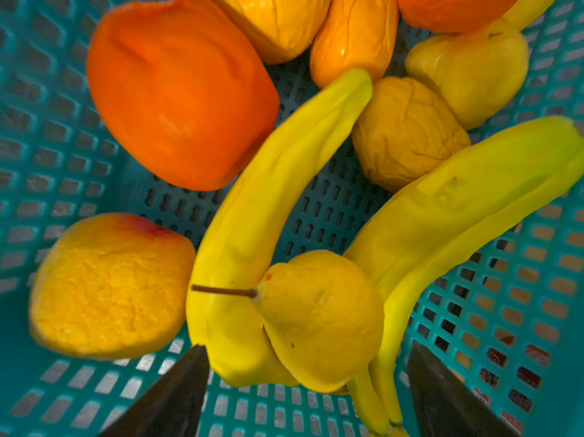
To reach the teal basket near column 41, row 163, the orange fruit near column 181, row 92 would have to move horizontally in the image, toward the left.
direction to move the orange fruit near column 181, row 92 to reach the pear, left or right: right
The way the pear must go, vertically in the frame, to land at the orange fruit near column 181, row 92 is up.
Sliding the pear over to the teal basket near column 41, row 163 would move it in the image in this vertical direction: up.
